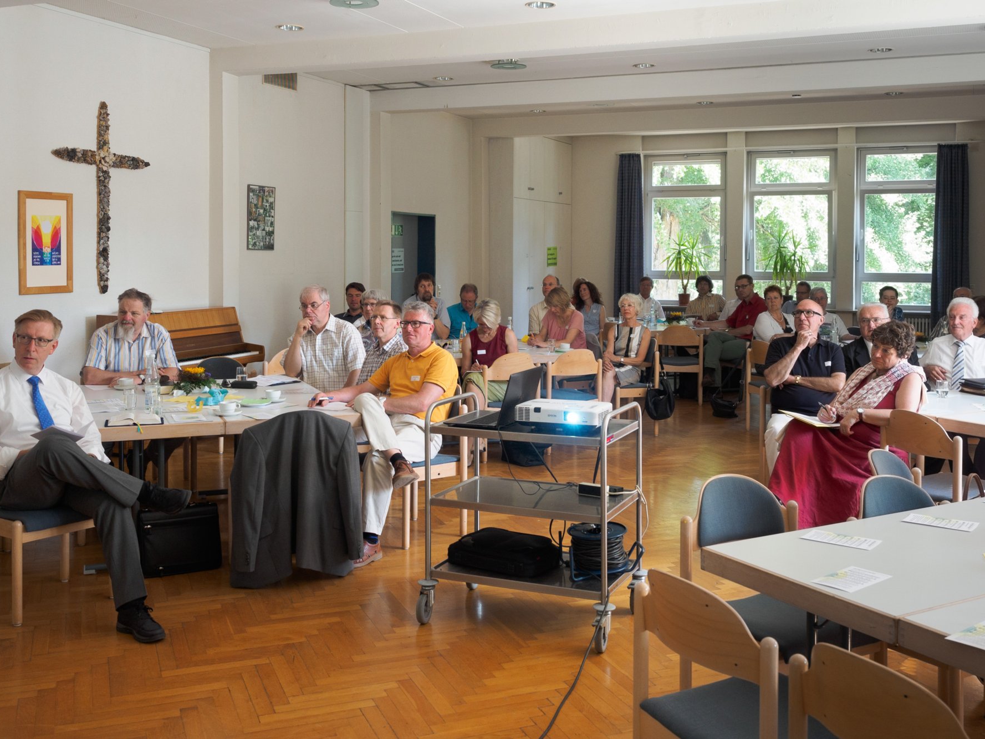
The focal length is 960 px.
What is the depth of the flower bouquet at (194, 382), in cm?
542.2
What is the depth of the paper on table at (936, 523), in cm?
310.7
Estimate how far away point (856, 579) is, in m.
2.51
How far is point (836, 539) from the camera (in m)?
2.90
